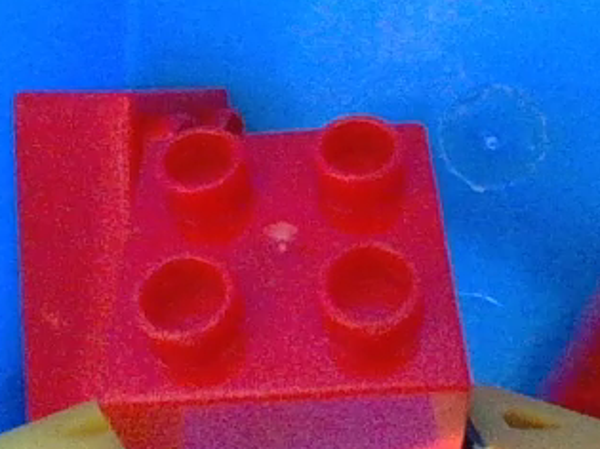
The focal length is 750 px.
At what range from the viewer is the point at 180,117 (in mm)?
106

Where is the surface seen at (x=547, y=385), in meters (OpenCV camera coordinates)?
(0.038, 0.025, 0.119)

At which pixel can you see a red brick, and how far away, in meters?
(269, 295), 0.073 meters

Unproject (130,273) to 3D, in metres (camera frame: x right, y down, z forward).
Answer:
(-0.017, 0.005, 0.075)

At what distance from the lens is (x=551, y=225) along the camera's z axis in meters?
0.115

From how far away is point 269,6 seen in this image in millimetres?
122

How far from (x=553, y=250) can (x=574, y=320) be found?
0.037ft

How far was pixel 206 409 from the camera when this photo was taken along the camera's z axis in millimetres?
69

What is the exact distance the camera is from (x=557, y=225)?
4.51 inches

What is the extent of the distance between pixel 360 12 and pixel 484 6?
1.9 cm

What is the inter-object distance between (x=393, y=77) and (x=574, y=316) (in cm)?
4.6

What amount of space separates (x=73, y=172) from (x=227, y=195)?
3.7 centimetres

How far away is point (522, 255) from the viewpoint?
117 millimetres

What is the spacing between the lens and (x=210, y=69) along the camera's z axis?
12.8 centimetres

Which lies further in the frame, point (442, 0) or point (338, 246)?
point (442, 0)

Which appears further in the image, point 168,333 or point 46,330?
point 46,330

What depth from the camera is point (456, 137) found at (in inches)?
4.59
